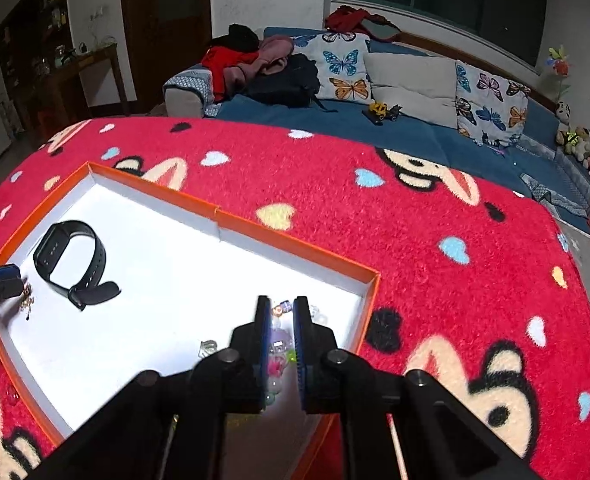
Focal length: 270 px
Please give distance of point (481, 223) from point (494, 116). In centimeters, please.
155.7 centimetres
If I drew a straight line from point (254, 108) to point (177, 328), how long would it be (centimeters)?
120.1 centimetres
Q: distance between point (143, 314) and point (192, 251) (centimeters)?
6.0 centimetres
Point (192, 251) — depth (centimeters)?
18.7 centimetres
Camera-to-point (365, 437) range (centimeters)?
4.8 centimetres
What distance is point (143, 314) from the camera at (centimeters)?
15.2 centimetres
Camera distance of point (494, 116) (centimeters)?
114.2 centimetres
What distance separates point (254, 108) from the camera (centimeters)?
113.3 centimetres
